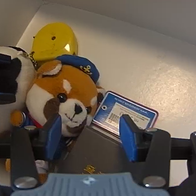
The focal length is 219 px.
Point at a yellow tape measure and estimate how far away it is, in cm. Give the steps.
Position in the image: (53, 42)
Endpoints: (30, 49), (75, 35)
Size in the image = √((75 - 30)² + (49 - 35)²) = 47 px
Real size ≈ 5.3 cm
Depth = focal length × real size / size in the image = 219 × 5.3 / 47 = 24.7 cm
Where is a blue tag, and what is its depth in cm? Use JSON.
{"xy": [114, 108], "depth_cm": 21.7}
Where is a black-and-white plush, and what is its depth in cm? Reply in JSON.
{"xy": [0, 74], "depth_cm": 16.8}
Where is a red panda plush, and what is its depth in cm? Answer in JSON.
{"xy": [64, 95], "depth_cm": 18.0}
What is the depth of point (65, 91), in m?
0.182
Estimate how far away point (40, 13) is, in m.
0.283
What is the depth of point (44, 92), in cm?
17.9
